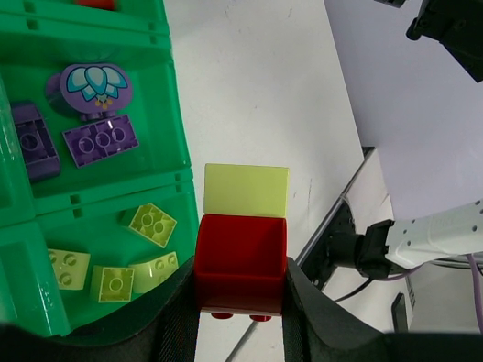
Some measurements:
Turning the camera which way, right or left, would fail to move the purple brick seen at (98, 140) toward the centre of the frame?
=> right
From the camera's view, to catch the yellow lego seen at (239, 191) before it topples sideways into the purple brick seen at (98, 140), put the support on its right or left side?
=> left
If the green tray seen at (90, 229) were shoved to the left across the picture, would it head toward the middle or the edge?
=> the edge
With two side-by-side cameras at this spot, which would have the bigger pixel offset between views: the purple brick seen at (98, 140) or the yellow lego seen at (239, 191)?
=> the yellow lego
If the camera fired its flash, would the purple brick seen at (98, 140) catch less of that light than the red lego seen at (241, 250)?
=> yes
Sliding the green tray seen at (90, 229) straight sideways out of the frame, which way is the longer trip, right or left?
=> right
